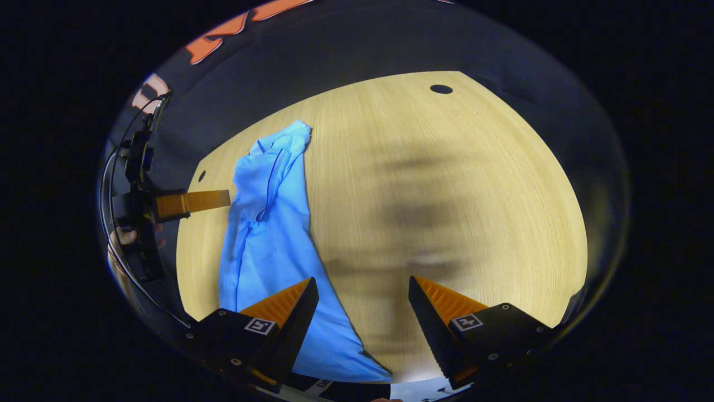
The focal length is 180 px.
Depth-wise, the spot at (468, 276) or the shirt @ (268, 234): which comes first?
Answer: spot at (468, 276)
For my depth test, please say which of the spot at (244, 248) and the spot at (348, 340) is the farther object.
Answer: spot at (244, 248)
How far off is the spot at (402, 255) from whoever took this picture (cm)? Digits only.
Answer: 19
Give me the range from the camera to the spot at (427, 306). (Unit: cm) Digits only.
Answer: 10
